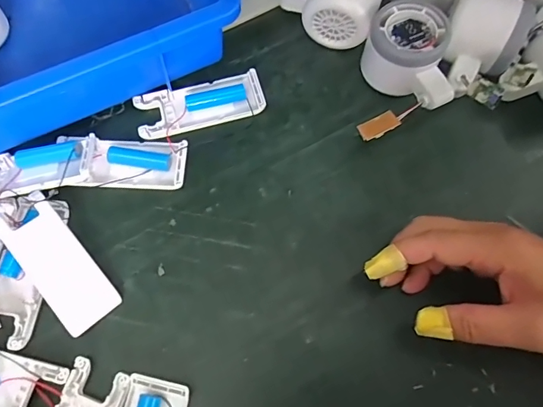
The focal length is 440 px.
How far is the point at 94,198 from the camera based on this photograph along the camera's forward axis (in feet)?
1.118

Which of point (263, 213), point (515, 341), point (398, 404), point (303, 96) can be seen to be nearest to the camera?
point (515, 341)

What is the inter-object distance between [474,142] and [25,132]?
1.173ft

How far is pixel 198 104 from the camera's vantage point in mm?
354

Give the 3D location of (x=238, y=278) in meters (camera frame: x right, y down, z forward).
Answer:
(-0.025, 0.054, 0.322)

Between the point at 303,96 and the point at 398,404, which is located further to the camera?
the point at 303,96

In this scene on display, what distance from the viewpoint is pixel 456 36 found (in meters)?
0.350

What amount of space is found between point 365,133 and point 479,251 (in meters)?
0.120

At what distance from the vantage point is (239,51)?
1.276 ft

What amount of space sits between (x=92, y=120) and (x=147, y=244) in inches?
4.81

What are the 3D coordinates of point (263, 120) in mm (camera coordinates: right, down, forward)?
(-7, -70, 363)

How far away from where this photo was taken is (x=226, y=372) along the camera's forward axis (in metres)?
0.303

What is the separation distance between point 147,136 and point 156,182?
1.55 inches

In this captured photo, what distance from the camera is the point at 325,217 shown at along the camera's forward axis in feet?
1.105

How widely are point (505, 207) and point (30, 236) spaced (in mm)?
346

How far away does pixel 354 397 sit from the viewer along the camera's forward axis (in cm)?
29.7

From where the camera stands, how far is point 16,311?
306mm

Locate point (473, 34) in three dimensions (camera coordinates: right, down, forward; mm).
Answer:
(155, -132, 345)

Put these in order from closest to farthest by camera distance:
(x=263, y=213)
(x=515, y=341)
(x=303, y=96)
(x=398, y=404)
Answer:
1. (x=515, y=341)
2. (x=398, y=404)
3. (x=263, y=213)
4. (x=303, y=96)

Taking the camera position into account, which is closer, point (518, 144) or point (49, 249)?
point (49, 249)

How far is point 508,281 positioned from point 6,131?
37.0 centimetres

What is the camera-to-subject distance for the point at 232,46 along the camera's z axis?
0.393 metres

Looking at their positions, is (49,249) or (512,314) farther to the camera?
(49,249)
